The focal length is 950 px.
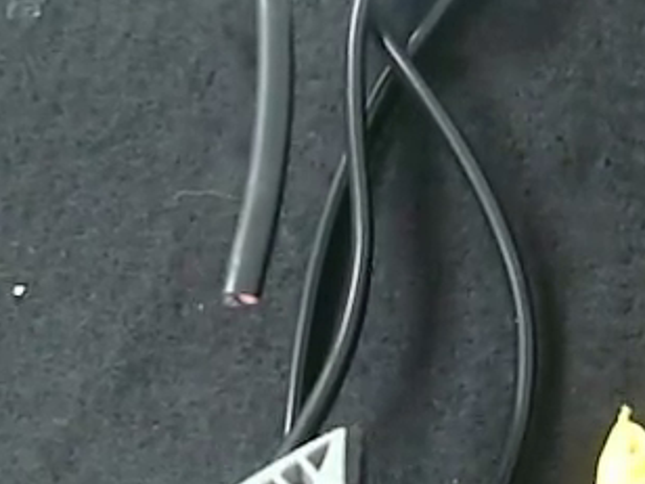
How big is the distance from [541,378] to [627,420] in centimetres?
1.6

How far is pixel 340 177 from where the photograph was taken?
6.13 inches

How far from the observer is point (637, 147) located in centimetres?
14.3

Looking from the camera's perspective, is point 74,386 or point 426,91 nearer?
point 426,91

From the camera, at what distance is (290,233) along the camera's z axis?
0.160 m

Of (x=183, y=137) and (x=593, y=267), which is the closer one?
(x=593, y=267)

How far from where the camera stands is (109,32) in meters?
0.182

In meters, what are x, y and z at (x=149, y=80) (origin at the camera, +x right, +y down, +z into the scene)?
(-0.031, -0.029, 0.177)

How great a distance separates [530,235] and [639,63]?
31mm

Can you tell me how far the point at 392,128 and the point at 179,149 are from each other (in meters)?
0.039

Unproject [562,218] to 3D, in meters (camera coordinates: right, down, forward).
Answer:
(0.037, -0.004, 0.144)

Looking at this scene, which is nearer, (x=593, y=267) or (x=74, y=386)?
(x=593, y=267)

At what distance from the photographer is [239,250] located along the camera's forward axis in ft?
0.406

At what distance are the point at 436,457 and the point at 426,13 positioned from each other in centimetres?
7.1

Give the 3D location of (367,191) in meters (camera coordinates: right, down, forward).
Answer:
(0.007, -0.008, 0.149)

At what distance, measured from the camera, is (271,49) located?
0.138m

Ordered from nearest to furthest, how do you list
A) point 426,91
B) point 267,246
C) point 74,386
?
1. point 267,246
2. point 426,91
3. point 74,386

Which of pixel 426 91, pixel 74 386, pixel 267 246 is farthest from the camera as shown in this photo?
pixel 74 386

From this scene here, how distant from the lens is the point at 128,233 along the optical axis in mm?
171

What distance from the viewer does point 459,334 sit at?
146mm

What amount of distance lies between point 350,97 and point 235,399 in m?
0.052

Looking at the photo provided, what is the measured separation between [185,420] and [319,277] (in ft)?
0.109

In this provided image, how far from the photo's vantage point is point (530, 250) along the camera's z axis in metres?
0.145
